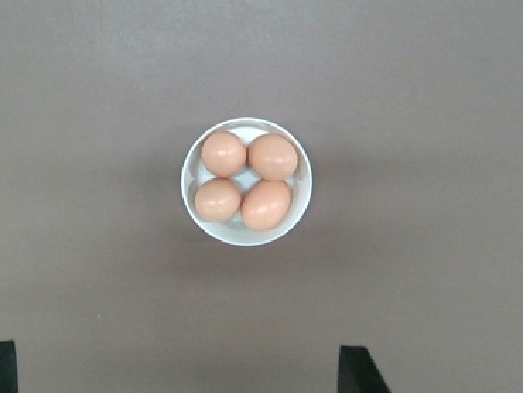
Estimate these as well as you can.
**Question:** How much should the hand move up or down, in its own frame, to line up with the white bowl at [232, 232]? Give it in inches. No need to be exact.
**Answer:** down 2 inches

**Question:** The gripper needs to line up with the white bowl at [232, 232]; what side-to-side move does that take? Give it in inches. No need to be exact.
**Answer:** right 1 inch

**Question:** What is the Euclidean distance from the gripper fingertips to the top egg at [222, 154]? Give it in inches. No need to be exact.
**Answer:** roughly 13 inches

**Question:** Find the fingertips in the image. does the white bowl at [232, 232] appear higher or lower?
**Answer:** higher

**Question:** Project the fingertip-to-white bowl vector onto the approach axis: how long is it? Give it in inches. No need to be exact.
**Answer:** roughly 14 inches

